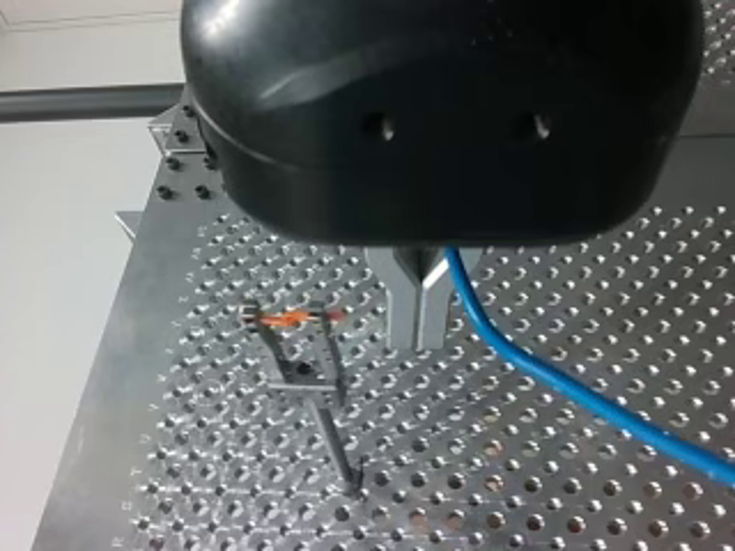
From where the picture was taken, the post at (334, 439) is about 13.2 in away.
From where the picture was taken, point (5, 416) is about 50.3 in away.
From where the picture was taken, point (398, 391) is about 16.1 in away.
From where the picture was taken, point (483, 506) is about 14.4 in away.
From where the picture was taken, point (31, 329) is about 54.4 in away.
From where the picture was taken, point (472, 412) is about 15.6 in away.
